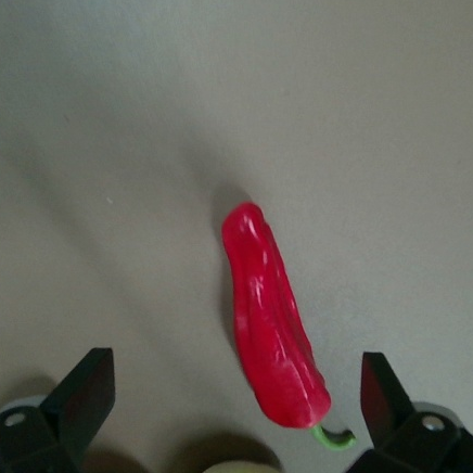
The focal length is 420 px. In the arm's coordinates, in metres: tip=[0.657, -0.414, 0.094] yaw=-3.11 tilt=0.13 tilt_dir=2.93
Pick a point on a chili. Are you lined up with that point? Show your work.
Chili: at (271, 321)
Spot straight below the gripper: (230, 316)
Gap right in the picture ≈ 0.021 m
Gap up in the picture ≈ -0.002 m
Picture right, in the arm's axes = (cos(yaw), sin(yaw)) = (cos(-3.11), sin(-3.11)) = (-1.000, -0.032)
Picture up, in the arm's axes = (-sin(yaw), cos(yaw)) = (0.032, -1.000)
Move = gap right × picture right + gap up × picture up = 0.021 × (-1.000, -0.032) + (-0.002) × (0.032, -1.000) = (-0.021, 0.001) m
New position = tip + move = (0.657, -0.414) + (-0.021, 0.001) = (0.636, -0.413) m
Distance to move = √((-0.021)² + 0.001²) = 0.021 m
Lined up (within 0.02 m)? 0.021 ≥ 0.02, so no
